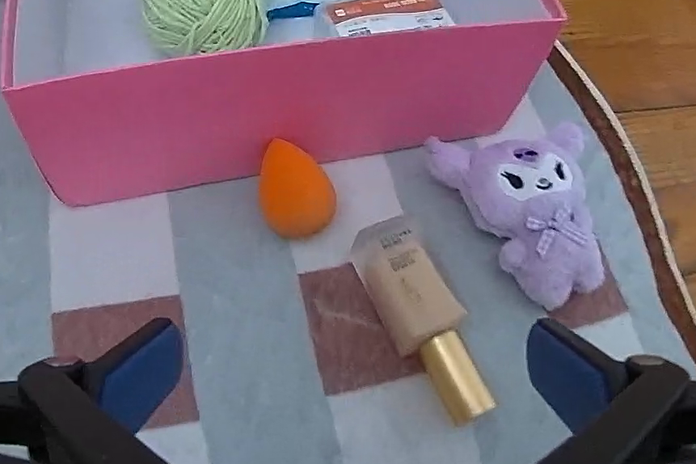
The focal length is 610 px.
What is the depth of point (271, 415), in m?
0.276
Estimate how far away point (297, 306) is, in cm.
30.7
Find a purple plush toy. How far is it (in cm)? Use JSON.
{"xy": [537, 213], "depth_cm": 31.6}
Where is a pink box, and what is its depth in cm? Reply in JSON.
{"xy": [262, 124], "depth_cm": 30.2}
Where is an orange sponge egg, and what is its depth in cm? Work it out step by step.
Position in the image: (296, 190)
Edge pixels: (297, 145), (297, 240)
Span in pixels = 240 - 145 = 95 px
Actual span: about 4.9 cm
Depth = focal length * actual span / span in pixels = 610 * 4.9 / 95 = 31.5 cm
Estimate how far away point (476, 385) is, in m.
0.272
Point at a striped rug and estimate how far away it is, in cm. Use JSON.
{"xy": [19, 253], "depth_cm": 29.8}
